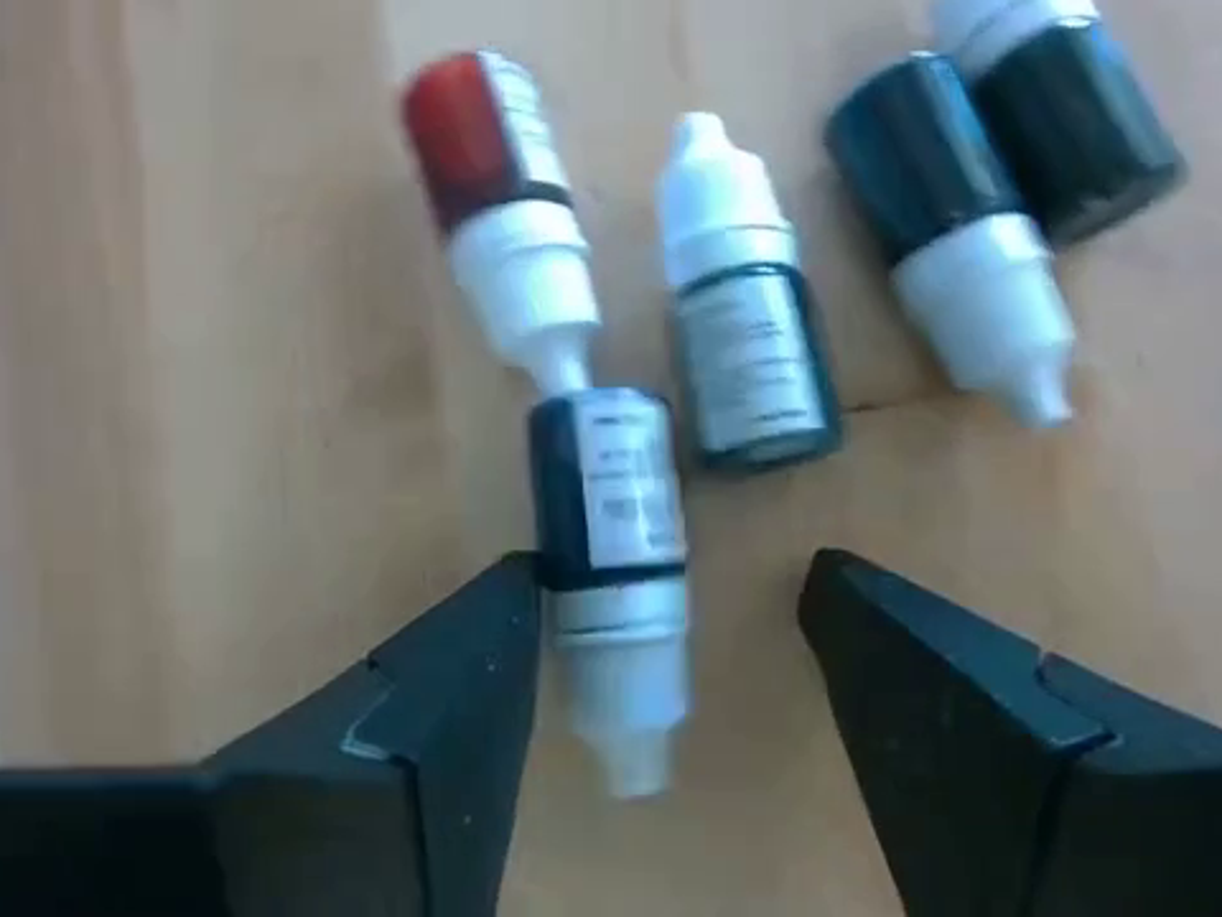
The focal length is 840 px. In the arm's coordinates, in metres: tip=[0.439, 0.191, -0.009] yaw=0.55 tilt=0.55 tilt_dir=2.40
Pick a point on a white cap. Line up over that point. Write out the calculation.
White cap: pixel (627, 678)
Going straight down, the gripper lands at: (700, 597)
Error right in the image ≈ -0.008 m
Error up in the image ≈ -0.009 m
Image right, in the arm's axes = (cos(yaw), sin(yaw)) = (cos(0.55), sin(0.55)) = (0.853, 0.523)
Image up, in the arm's axes = (-sin(yaw), cos(yaw)) = (-0.523, 0.853)
Move = error right × image right + error up × image up = -0.008 × (0.853, 0.523) + (-0.009) × (-0.523, 0.853) = (-0.002, -0.012) m
Goal = tip + move = (0.439, 0.191) + (-0.002, -0.012) = (0.437, 0.179) m
Length of the move = √((-0.002)² + (-0.012)²) = 0.012 m
Lined up before the move (within 0.02 m)? 0.012 < 0.02, so yes
